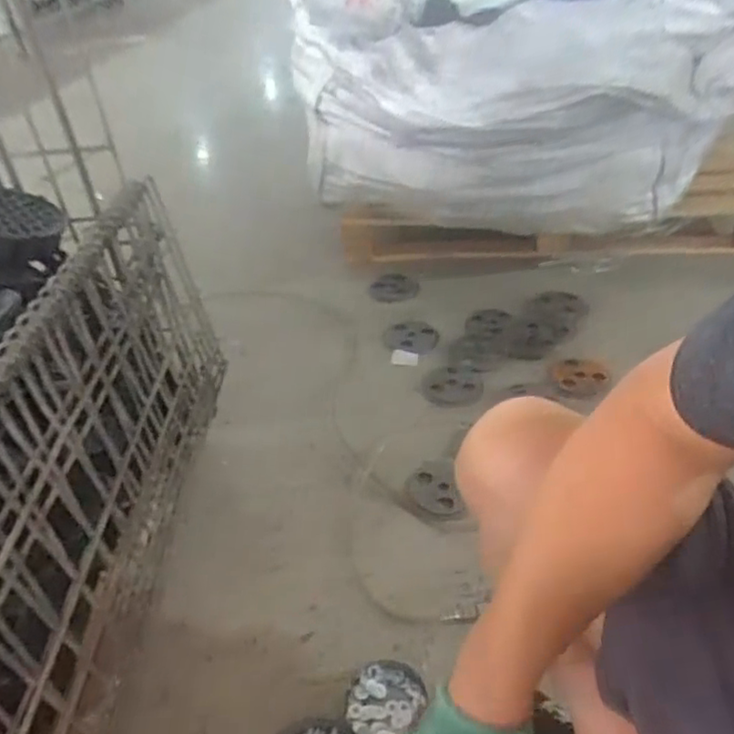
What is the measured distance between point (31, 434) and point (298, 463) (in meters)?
0.585

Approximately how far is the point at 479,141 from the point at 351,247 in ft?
1.881

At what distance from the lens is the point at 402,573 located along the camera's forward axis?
97.0 centimetres

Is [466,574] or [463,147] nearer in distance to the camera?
[466,574]

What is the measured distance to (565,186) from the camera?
1.297m

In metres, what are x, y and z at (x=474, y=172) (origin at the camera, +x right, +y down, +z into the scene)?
(0.211, -0.384, 1.256)

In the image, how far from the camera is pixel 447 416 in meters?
1.231

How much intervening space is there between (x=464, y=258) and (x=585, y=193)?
0.379 meters

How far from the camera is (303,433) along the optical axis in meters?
1.206

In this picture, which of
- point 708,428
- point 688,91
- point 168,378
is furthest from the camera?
point 688,91

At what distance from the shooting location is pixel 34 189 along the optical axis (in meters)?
0.890

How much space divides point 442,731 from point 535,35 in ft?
3.653

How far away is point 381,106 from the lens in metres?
1.313

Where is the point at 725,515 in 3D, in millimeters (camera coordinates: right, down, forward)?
(254, 106, 451)

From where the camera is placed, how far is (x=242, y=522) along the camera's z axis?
3.422 ft

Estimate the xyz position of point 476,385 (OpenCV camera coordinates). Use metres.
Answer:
(0.218, 0.037, 1.261)

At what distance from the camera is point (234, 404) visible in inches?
50.78

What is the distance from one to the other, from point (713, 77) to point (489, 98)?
1.556 feet

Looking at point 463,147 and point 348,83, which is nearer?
point 463,147

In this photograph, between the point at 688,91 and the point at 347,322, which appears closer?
the point at 688,91

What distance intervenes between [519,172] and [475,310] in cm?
32.5

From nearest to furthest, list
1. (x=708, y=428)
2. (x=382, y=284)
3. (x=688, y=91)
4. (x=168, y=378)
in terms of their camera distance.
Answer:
(x=708, y=428)
(x=168, y=378)
(x=688, y=91)
(x=382, y=284)

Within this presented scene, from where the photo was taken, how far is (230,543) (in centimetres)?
101.1
